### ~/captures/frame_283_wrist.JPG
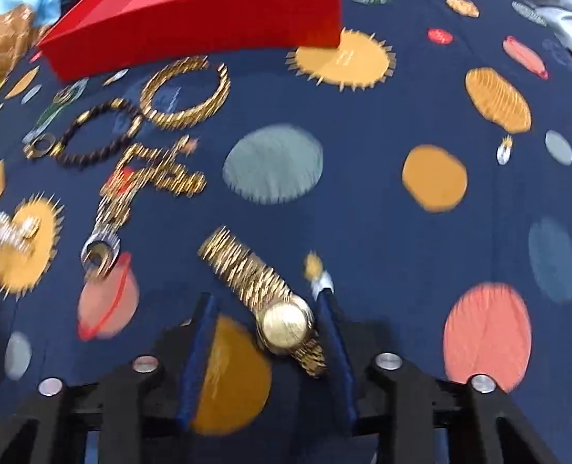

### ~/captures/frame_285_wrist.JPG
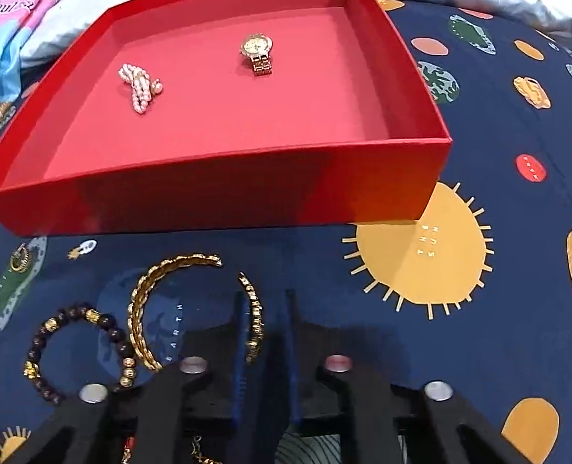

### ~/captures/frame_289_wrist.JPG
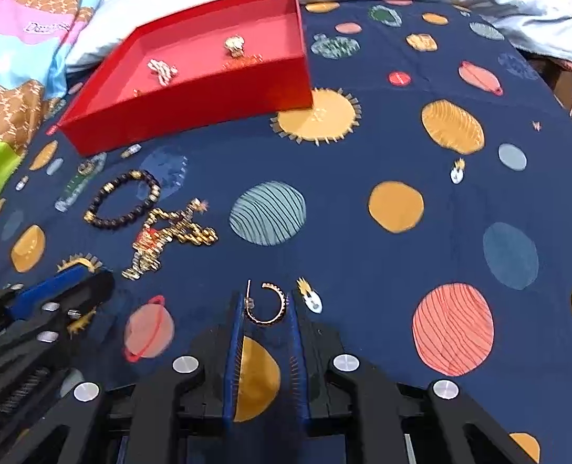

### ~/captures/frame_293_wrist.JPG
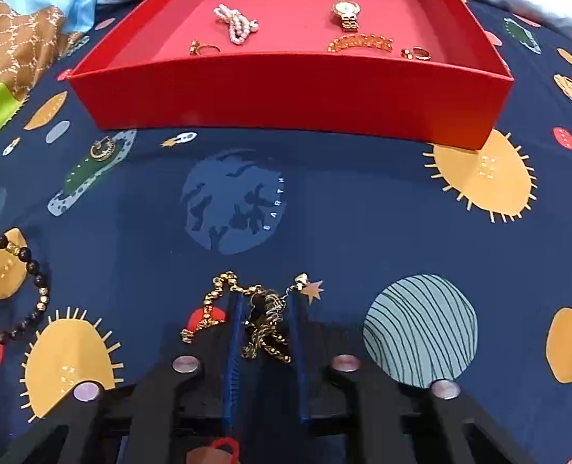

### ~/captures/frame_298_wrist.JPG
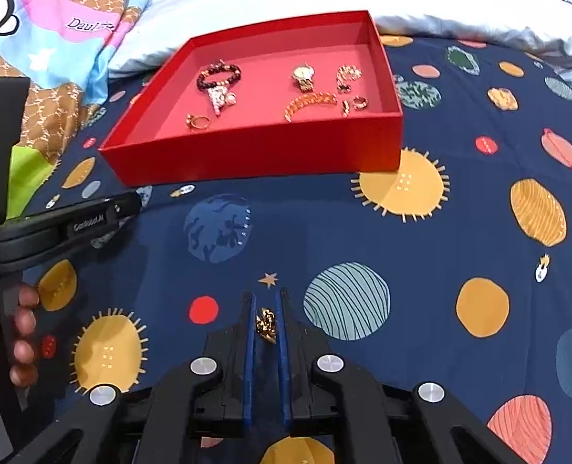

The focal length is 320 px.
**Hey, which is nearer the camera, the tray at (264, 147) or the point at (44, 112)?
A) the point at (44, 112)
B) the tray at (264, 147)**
B) the tray at (264, 147)

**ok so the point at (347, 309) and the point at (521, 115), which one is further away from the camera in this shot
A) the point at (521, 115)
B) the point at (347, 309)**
A) the point at (521, 115)

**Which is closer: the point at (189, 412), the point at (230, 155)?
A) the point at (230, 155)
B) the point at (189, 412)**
B) the point at (189, 412)

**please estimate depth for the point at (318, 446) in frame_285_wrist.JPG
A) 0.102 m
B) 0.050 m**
A) 0.102 m

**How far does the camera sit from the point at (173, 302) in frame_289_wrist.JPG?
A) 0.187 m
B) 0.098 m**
A) 0.187 m

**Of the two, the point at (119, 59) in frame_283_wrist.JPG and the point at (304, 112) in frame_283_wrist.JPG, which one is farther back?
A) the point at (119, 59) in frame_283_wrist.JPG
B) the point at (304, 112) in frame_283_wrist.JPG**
A) the point at (119, 59) in frame_283_wrist.JPG

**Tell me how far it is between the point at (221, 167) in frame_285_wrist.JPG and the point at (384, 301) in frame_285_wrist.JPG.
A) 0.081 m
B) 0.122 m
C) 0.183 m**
A) 0.081 m

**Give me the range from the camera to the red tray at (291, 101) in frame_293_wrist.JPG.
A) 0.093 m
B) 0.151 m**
B) 0.151 m

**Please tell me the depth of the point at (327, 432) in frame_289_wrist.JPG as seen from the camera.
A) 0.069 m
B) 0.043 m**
A) 0.069 m

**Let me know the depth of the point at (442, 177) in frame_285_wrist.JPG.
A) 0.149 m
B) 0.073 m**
A) 0.149 m

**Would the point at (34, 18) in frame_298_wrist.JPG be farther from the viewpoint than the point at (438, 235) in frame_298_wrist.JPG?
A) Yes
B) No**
A) Yes

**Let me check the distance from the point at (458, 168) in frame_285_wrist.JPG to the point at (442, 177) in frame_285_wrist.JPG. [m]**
0.013 m

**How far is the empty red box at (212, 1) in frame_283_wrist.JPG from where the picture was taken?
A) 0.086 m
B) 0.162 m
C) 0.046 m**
B) 0.162 m

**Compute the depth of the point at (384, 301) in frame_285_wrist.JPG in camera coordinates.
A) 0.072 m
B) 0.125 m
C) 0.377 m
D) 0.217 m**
B) 0.125 m

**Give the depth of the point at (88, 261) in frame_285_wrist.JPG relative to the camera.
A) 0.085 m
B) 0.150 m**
B) 0.150 m

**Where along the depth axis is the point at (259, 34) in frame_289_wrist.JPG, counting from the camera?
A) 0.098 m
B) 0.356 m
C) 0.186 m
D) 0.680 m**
B) 0.356 m

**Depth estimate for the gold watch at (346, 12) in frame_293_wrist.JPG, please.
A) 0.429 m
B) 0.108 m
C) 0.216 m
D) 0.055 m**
C) 0.216 m

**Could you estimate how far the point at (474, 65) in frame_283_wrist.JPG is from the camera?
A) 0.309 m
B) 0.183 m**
B) 0.183 m

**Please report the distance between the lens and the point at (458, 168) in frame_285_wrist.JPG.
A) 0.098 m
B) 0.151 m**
B) 0.151 m

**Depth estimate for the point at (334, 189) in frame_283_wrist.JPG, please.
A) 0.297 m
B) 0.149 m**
B) 0.149 m

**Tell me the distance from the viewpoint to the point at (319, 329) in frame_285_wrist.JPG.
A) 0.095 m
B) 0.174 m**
A) 0.095 m

